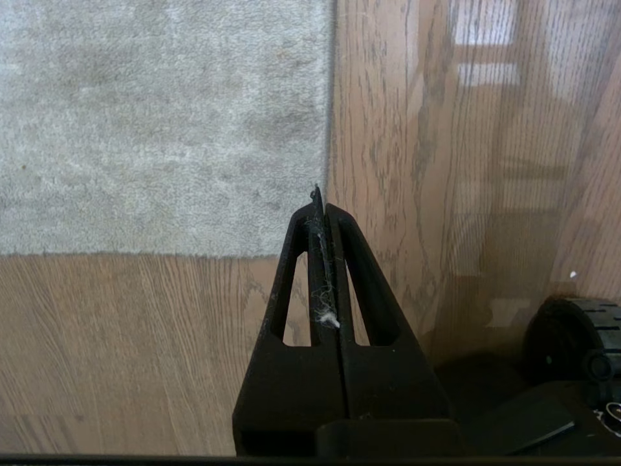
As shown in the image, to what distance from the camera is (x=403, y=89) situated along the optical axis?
439 mm

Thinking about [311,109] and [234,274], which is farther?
[234,274]

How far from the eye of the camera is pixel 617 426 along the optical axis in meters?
0.347

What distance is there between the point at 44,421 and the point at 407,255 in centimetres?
61.1

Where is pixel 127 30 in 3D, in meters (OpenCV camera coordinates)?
(-0.178, -0.197, 0.396)

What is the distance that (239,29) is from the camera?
1.309 feet

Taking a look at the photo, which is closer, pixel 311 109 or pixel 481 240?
pixel 311 109

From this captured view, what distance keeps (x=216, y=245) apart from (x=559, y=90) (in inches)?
15.73

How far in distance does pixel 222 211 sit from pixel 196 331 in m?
0.193

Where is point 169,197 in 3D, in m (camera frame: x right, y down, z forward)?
(-0.158, -0.040, 0.461)

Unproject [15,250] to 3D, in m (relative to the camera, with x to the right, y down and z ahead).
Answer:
(-0.368, 0.022, 0.496)

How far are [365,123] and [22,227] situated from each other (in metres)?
0.422

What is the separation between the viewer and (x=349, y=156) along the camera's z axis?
0.466 meters

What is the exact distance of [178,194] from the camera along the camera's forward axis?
0.460 meters

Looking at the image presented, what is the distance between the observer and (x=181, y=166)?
1.472 ft

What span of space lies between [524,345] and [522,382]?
0.199ft

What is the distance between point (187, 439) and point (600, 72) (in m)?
0.719

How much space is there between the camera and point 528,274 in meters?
0.534

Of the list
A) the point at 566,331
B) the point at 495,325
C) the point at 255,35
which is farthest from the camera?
the point at 495,325

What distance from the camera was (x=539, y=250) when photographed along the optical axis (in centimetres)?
52.0

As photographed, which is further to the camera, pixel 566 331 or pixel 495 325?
pixel 495 325

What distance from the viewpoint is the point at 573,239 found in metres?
0.516

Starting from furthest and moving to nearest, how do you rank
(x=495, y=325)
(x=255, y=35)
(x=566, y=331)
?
1. (x=495, y=325)
2. (x=566, y=331)
3. (x=255, y=35)
